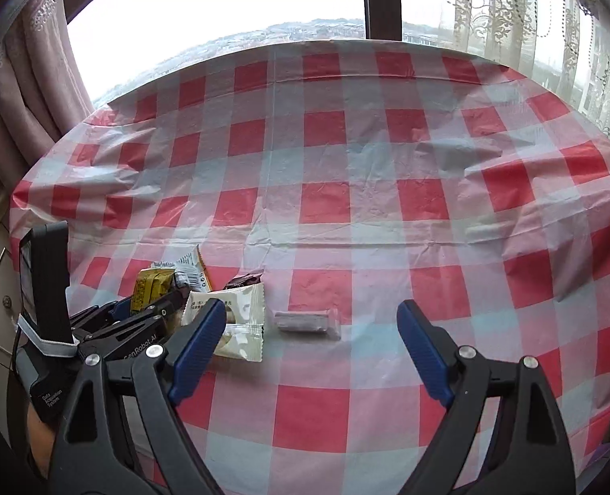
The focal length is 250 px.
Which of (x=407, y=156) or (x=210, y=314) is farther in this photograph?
(x=407, y=156)

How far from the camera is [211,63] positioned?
1.044 feet

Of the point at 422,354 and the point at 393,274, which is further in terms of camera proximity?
the point at 393,274

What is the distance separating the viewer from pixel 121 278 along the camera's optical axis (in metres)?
0.259

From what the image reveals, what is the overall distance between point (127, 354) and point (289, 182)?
250mm

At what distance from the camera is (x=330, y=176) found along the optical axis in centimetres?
28.7

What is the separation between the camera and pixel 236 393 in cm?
17.5

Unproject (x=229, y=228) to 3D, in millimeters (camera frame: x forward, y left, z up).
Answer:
(283, 90, 23)

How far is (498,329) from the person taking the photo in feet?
0.550

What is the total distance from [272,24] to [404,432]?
38.38 inches

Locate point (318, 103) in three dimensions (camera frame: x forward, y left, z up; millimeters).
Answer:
(303, -18, 201)

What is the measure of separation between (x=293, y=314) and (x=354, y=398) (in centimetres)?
8.6

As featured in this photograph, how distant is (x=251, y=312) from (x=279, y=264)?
2.83 inches

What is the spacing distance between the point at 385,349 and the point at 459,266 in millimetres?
113

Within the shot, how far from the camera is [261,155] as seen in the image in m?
0.314

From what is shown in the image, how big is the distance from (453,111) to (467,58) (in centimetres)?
13.4

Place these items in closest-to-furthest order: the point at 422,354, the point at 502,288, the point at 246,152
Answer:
the point at 422,354 < the point at 502,288 < the point at 246,152

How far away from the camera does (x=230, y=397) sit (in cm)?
17.3

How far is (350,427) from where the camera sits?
14.9cm

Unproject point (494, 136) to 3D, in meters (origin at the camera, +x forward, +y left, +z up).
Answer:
(0.221, -0.241, 0.137)

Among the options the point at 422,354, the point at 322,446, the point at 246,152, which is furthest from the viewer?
the point at 246,152

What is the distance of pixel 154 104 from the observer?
348mm

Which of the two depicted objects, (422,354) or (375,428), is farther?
(375,428)
